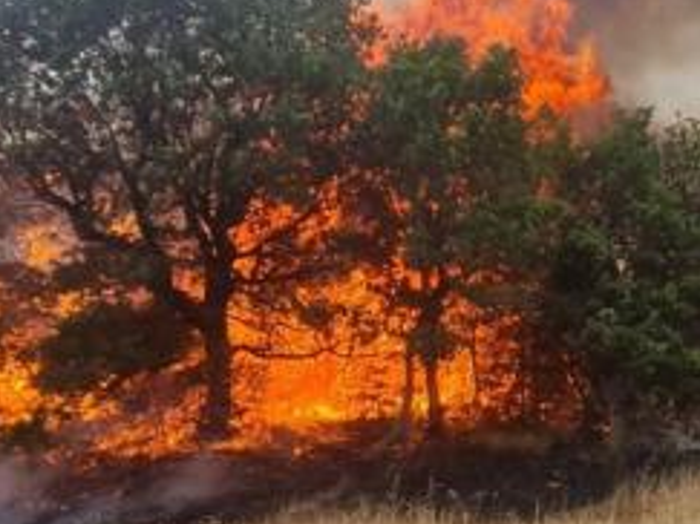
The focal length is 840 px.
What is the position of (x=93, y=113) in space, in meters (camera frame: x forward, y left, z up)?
(17.67, 4.51, 2.65)

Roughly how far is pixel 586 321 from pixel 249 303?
7547mm

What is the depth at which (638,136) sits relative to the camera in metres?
20.0

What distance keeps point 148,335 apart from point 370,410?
647 cm

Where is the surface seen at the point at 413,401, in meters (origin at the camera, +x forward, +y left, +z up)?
(21.70, -1.75, -3.64)

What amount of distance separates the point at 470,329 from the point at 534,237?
11.1 feet

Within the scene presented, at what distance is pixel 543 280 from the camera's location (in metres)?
19.4

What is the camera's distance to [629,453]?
751 inches

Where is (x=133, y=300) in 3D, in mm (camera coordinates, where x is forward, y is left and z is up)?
(17851, 3988, -862)

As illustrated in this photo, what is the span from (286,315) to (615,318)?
7280 millimetres

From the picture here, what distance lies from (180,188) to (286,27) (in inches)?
146

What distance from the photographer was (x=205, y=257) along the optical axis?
740 inches

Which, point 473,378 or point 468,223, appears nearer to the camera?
point 468,223

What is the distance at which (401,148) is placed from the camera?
1778cm

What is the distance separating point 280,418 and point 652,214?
34.2 ft

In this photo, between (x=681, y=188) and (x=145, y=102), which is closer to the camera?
(x=145, y=102)

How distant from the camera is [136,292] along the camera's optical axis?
1782 centimetres

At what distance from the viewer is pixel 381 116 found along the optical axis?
1759 cm

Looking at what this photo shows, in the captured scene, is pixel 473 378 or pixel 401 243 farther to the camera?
pixel 473 378

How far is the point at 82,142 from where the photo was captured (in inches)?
699

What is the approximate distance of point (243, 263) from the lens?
65.3 feet
